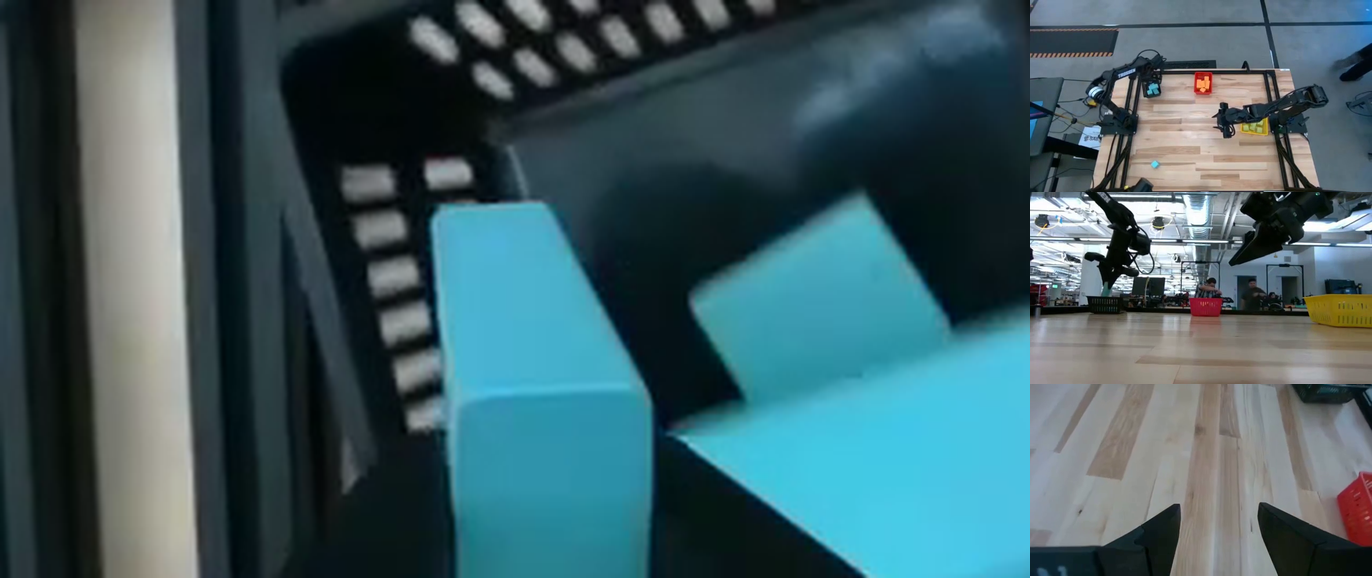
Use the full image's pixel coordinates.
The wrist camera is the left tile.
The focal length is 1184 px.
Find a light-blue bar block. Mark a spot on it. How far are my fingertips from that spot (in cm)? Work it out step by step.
Where the fingertips would meet: pixel (517, 496), depth ~ 11.0 cm
Light-blue bar block: pixel (533, 477), depth ~ 8.7 cm
Forward = object depth - fingertip depth = 8.7 - 11.0 = -2.3 cm
Right of the fingertips ~ -0.1 cm
Down from the fingertips ~ -0.5 cm
Straight-line distance = sqrt(forward**2 + right**2 + down**2) = sqrt((-2.3)**2 + (-0.1)**2 + (-0.5)**2) = 2.4 cm
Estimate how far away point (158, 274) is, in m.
0.230
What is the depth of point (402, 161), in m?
0.184
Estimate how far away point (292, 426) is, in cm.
20.6
